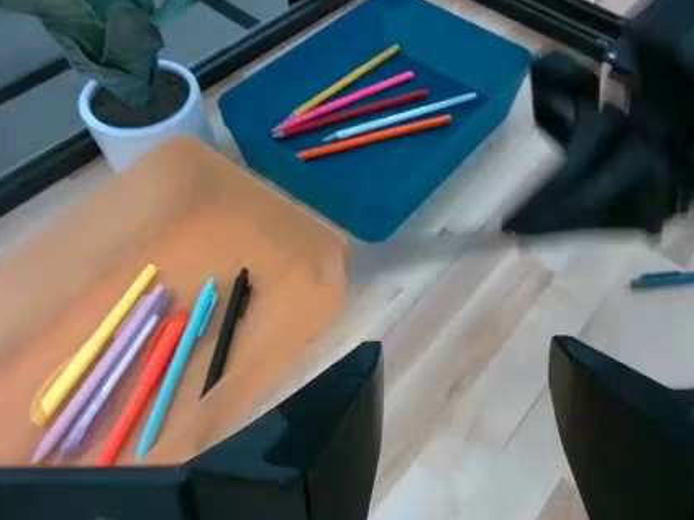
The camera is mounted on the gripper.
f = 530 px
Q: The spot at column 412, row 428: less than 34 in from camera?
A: Yes.
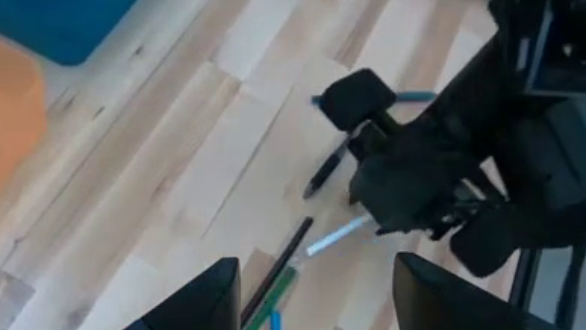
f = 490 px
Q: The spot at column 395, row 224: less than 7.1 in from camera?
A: No.
